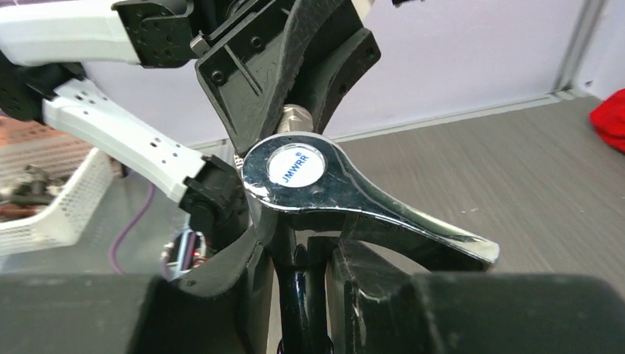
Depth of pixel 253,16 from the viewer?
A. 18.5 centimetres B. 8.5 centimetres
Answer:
A
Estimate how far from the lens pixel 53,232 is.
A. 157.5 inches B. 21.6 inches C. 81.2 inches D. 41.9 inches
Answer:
B
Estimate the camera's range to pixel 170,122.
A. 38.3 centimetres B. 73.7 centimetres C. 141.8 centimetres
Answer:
B
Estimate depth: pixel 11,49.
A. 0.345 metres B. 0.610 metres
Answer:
A
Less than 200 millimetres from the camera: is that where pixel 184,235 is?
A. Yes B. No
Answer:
B
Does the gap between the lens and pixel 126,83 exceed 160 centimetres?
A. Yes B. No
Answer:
B
